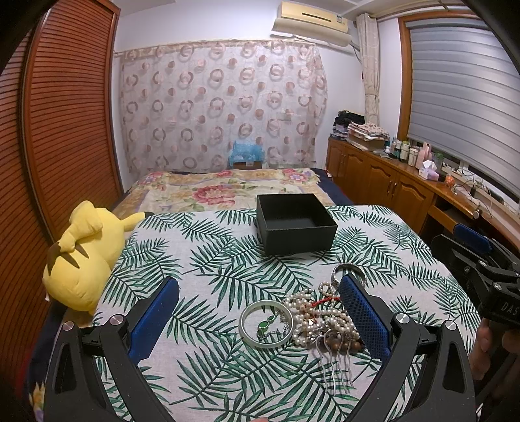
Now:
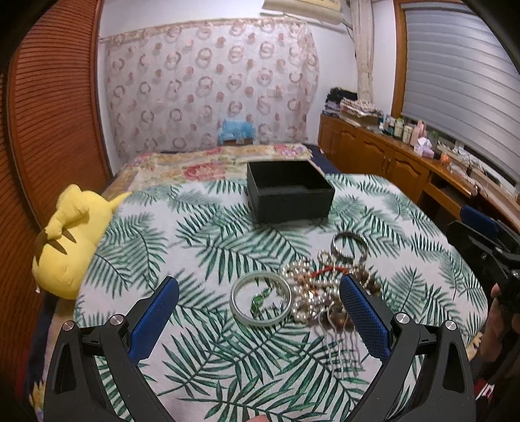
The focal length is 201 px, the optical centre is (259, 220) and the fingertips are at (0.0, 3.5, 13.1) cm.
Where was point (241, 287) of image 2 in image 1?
[249, 314]
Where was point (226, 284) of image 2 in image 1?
[236, 310]
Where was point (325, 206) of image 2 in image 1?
[328, 240]
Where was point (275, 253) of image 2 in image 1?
[280, 284]
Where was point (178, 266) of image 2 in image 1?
[192, 292]
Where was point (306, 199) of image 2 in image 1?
[311, 233]
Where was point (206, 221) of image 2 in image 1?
[218, 251]
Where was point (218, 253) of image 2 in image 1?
[229, 282]
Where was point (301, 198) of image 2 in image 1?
[306, 232]
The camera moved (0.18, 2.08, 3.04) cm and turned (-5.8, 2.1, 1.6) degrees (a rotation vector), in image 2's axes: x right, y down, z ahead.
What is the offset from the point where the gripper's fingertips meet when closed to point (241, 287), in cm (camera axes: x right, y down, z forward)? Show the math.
Same point in image 1: (249, 314)
Lens distortion: small
Without the rotation = (249, 314) rotated by (5.8, -2.1, -1.6) degrees = (244, 291)
Parallax in y = 291 - 287 = 4 px, too small to triangulate
Depth ~ 23.1 cm
Right of the camera ~ -2.2 cm
Down from the camera ~ 8.1 cm
Offset = (right, down, depth) - fingertips = (-2.2, 8.1, 23.1) - (0.0, 3.5, 13.1) = (-2.2, 4.6, 10.0) cm
Between the fingers? no
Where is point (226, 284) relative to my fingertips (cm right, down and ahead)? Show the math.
Same point in image 1: (236, 310)
Lens distortion: small
Without the rotation = (236, 310) rotated by (5.8, -2.1, -1.6) degrees = (232, 288)
Parallax in x = 232 - 226 = 6 px, too small to triangulate
Depth ~ 23.3 cm
Right of the camera ~ -4.0 cm
Down from the camera ~ 7.7 cm
Offset = (right, down, depth) - fingertips = (-4.0, 7.7, 23.3) - (0.0, 3.5, 13.1) = (-4.0, 4.2, 10.2) cm
Between the fingers? no
